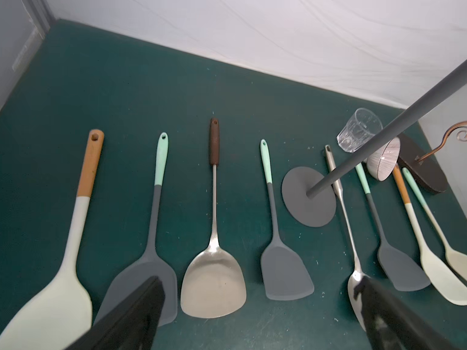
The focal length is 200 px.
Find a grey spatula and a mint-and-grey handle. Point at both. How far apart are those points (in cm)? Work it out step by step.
Grey spatula: pixel (286, 276), depth: about 37.6 cm
Mint-and-grey handle: pixel (164, 141), depth: about 41.1 cm
Gap in the image plane: about 33.7 cm
Depth gap = 41.1 - 37.6 = 3.5 cm
Total distance = sqrt(gap in the image plane^2 + depth gap^2) = sqrt(33.7^2 + 3.5^2) = 33.9 cm
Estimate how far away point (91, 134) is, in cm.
37.1
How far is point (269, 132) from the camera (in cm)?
52.2
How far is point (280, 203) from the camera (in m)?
0.44
